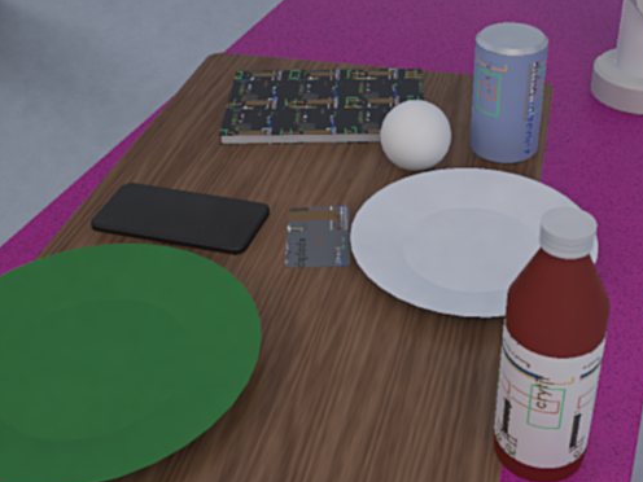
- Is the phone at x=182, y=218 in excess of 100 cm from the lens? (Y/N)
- N
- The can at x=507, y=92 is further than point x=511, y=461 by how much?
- 24.3 cm
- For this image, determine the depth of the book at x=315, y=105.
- 95.8 cm
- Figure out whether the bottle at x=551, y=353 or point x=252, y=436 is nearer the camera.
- The bottle at x=551, y=353
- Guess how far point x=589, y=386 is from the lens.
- 53.2 cm
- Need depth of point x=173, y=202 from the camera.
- 83.1 cm
